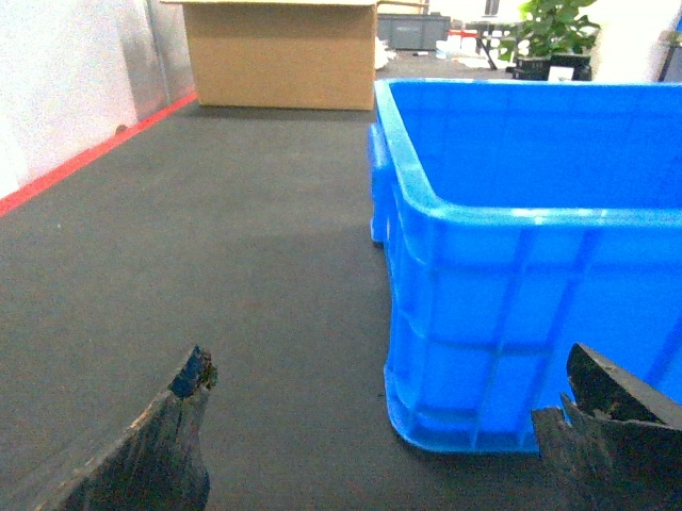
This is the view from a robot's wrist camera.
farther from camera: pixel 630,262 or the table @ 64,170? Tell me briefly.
That would be the table @ 64,170.

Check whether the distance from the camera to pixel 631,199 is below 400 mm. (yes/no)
no

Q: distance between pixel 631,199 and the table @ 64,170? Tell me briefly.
I'd say 848 mm.

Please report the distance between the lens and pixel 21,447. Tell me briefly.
Roughly 275 mm from the viewpoint.

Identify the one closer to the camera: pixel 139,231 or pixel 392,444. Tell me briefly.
Pixel 392,444, by the look of it.

